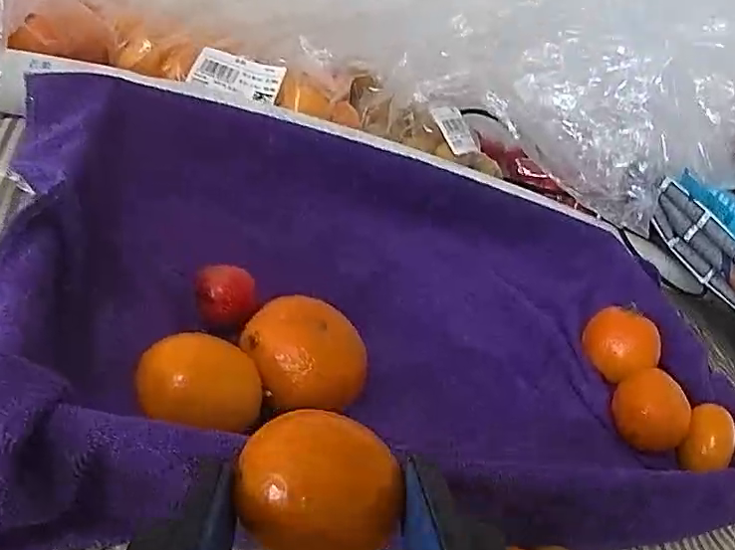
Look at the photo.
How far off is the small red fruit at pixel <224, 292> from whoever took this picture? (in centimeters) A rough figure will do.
21
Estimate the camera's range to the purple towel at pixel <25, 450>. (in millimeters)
116
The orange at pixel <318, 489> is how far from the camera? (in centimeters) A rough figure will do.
11
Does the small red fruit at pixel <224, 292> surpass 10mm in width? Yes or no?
yes
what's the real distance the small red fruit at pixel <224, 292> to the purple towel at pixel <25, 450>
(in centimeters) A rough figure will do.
10
